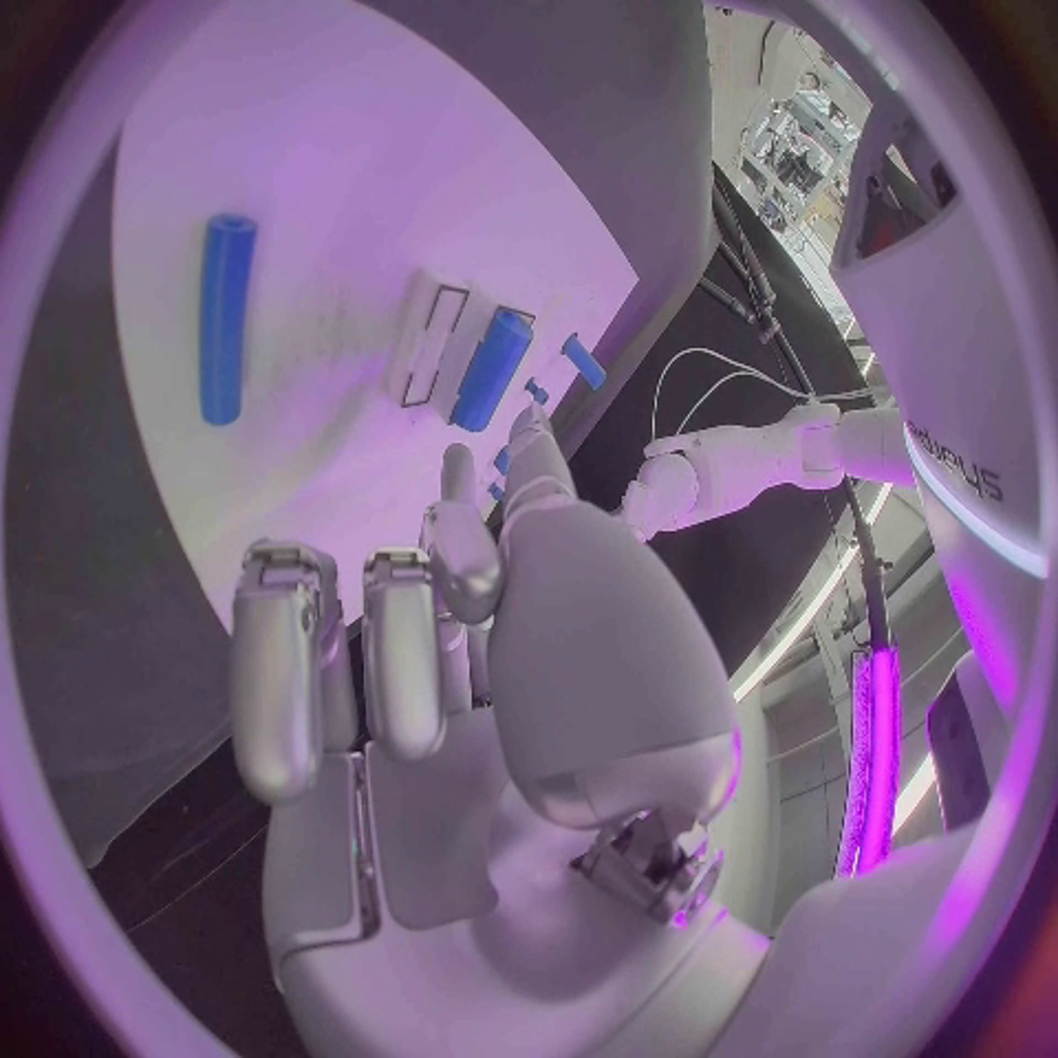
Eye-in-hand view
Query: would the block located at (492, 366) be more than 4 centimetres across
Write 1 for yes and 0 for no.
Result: 0
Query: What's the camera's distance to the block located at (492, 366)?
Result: It's roughly 15.5 centimetres from the lens.
